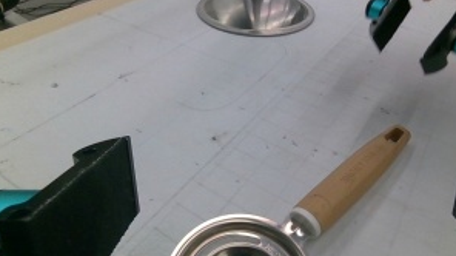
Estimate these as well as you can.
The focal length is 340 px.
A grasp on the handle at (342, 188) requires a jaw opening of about 2.1 cm.
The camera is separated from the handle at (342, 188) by 19.6 cm.
